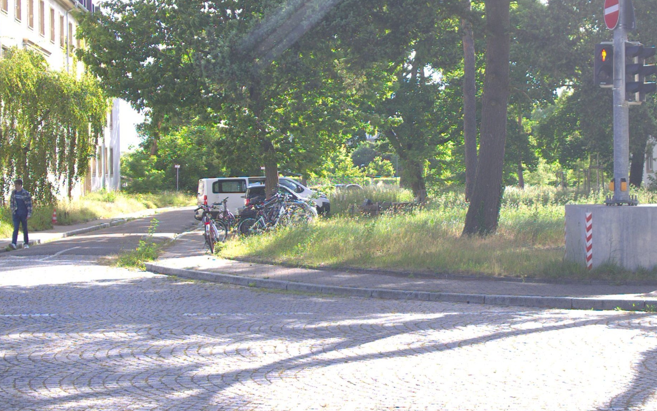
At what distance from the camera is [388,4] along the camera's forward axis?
21.5m

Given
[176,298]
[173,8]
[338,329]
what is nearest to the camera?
[338,329]

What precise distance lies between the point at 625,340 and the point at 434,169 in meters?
47.6

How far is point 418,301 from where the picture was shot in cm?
1651

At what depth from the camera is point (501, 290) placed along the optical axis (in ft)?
55.3

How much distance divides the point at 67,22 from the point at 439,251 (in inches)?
1989

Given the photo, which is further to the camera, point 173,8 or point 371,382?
point 173,8

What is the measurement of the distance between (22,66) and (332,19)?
28610mm

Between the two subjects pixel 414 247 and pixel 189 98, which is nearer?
pixel 414 247

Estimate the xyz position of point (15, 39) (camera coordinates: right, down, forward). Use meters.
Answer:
(-13.94, -7.35, 54.34)

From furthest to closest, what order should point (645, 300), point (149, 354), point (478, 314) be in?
1. point (645, 300)
2. point (478, 314)
3. point (149, 354)

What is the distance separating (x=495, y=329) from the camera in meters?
12.3

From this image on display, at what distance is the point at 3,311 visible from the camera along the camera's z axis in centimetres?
1463

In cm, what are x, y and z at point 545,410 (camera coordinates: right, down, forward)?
(145, 136, 817)

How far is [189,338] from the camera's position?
1172 cm

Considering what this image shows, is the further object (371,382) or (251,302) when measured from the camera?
(251,302)

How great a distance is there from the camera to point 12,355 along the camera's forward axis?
34.9ft

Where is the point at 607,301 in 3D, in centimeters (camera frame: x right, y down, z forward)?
(353, 120, 1547)

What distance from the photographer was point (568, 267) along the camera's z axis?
707 inches

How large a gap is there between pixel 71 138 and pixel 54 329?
1416 inches

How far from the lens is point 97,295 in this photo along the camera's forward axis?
660 inches

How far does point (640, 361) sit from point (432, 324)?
3.12 m

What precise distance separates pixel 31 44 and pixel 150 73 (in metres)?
22.5
